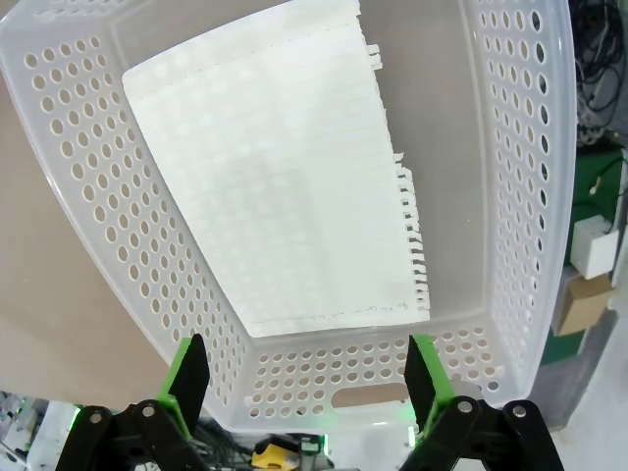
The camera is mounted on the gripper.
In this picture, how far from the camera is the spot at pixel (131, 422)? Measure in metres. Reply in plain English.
It's roughly 0.085 metres from the lens.
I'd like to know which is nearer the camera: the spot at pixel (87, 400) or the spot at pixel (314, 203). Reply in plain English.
the spot at pixel (314, 203)
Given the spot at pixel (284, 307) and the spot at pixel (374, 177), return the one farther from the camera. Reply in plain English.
The spot at pixel (284, 307), I'd say.
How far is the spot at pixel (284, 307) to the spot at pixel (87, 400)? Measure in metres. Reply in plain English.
Looks like 0.400 metres.
